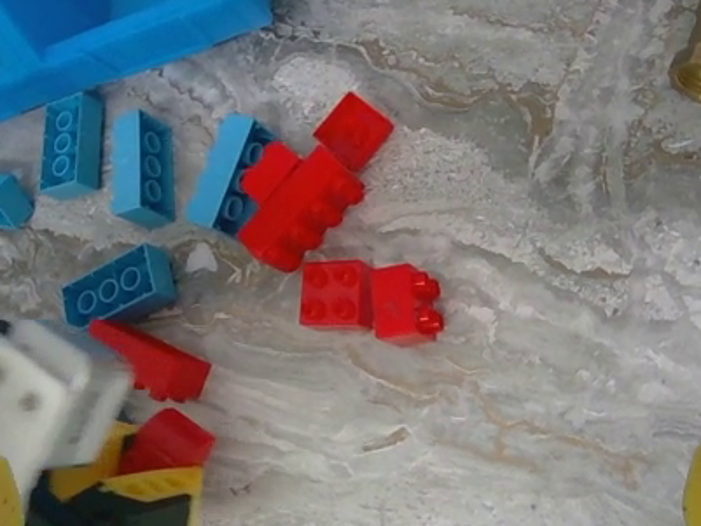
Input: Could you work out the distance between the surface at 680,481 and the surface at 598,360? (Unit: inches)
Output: Approx. 2.2 in
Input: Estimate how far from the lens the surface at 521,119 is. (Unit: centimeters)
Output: Approx. 33.3 cm
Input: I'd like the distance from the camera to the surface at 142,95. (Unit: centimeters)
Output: Approx. 44.2 cm
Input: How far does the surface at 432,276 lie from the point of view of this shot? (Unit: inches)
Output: Approx. 13.1 in
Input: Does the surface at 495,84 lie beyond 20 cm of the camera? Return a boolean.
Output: True
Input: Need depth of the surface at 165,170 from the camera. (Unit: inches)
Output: Approx. 16.1 in
